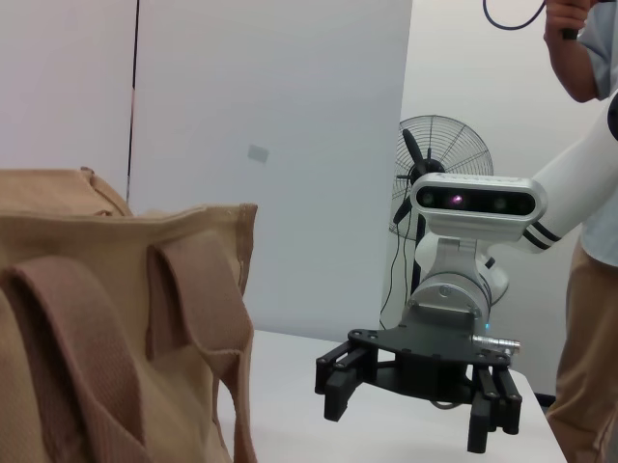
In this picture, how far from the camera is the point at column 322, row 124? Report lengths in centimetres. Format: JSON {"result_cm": 91}
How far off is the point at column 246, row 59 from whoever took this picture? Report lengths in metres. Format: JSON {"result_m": 0.91}
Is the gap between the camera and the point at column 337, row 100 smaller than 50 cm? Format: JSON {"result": false}
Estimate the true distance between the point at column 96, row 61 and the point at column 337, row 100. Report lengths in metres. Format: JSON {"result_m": 0.35}
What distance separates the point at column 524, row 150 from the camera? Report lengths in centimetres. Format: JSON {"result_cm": 240}
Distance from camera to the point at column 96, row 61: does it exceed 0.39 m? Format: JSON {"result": true}
